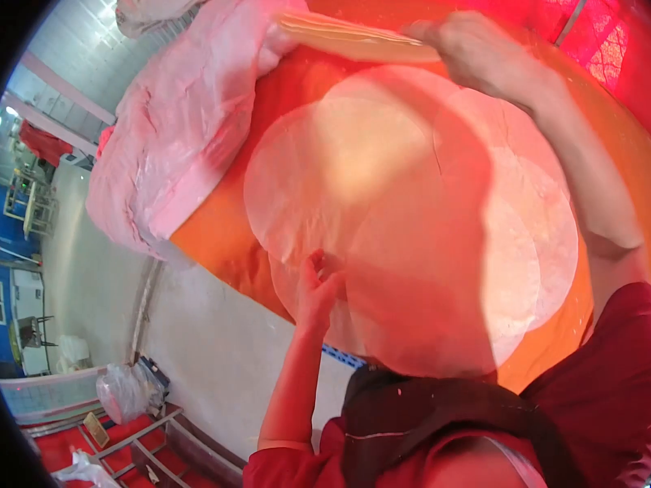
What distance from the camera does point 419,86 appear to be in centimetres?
45.4

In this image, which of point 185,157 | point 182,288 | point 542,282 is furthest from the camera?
point 182,288

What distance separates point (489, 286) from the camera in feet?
1.20

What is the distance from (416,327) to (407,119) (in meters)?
0.40

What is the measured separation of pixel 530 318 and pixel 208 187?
70.1 cm

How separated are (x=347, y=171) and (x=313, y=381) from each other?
35.9 cm

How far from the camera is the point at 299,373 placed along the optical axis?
305 mm

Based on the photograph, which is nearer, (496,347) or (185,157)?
(496,347)

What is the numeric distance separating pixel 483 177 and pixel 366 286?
0.31 metres

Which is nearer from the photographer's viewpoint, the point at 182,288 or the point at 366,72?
the point at 366,72

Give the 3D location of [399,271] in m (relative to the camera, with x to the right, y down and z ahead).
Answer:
(0.122, 0.047, 0.401)

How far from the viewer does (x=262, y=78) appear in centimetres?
51.8

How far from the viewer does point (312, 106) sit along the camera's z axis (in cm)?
48.5

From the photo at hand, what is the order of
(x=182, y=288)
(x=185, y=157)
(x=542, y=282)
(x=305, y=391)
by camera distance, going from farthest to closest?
(x=182, y=288), (x=185, y=157), (x=542, y=282), (x=305, y=391)

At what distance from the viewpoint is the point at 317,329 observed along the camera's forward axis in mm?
309

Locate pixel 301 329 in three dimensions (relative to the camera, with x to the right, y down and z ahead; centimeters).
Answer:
(-3.2, 10.8, 30.4)

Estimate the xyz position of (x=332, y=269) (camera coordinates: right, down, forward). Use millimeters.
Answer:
(11, 43, 418)

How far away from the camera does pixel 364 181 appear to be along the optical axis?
44.1 centimetres

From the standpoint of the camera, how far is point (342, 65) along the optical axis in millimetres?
489

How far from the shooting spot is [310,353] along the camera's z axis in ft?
1.02

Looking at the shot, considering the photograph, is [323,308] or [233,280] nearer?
[323,308]

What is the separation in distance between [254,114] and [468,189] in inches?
19.09

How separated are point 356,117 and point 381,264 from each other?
30.2 centimetres
